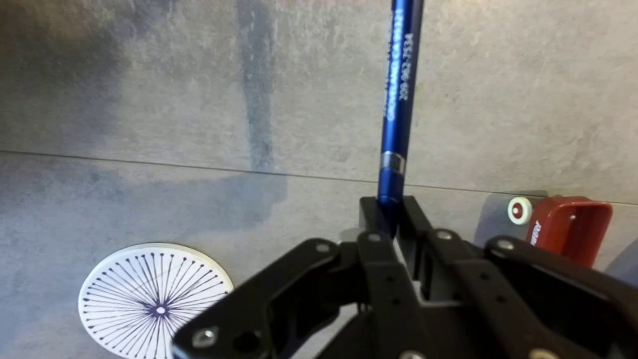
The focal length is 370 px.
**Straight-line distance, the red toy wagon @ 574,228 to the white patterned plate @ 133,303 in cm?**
Roughly 32.2 cm.

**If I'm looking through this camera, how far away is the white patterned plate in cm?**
Its depth is about 25.8 cm.

